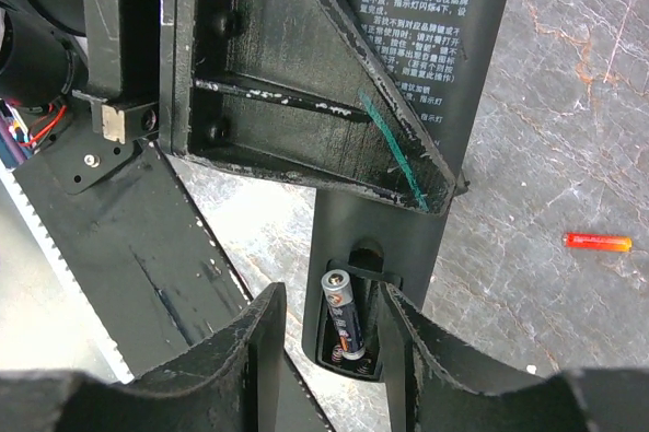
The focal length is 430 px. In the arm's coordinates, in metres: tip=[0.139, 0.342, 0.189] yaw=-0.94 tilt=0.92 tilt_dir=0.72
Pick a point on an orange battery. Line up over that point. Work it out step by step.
Orange battery: at (606, 243)
Going straight down, the gripper lands at: (329, 291)
Error right in the image: about 0.176 m
Error up in the image: about 0.017 m
Image right, in the arm's axes = (cos(yaw), sin(yaw)) = (cos(-0.94), sin(-0.94)) = (0.590, -0.808)
Image up, in the arm's axes = (-sin(yaw), cos(yaw)) = (0.808, 0.590)
Move = error right * image right + error up * image up = 0.176 * (0.590, -0.808) + 0.017 * (0.808, 0.590) = (0.118, -0.132) m
Goal = tip + move = (0.139, 0.342) + (0.118, -0.132) = (0.257, 0.210) m
Length of the move = sqrt(0.118^2 + (-0.132)^2) = 0.177 m
Lined up before the move (within 0.02 m)? 0.177 >= 0.02, so no
